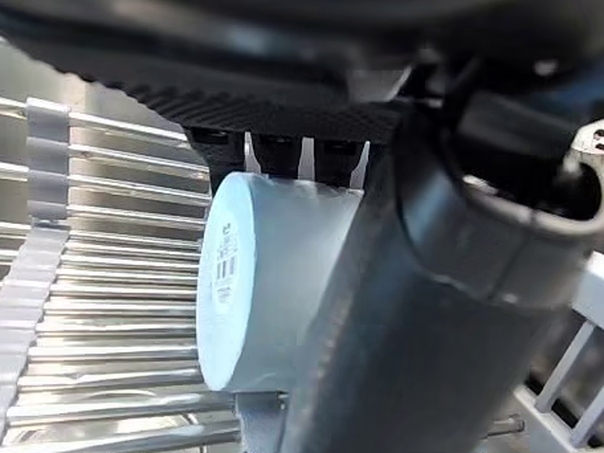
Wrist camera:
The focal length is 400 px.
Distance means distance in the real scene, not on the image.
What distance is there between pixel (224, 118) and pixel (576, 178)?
6.7 cm

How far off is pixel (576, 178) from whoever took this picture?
6.4 cm

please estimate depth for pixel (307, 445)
7.9 cm

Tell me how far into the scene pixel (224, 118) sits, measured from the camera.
8.5 cm

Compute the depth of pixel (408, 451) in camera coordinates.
7.1 cm

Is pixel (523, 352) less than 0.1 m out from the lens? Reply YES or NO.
YES

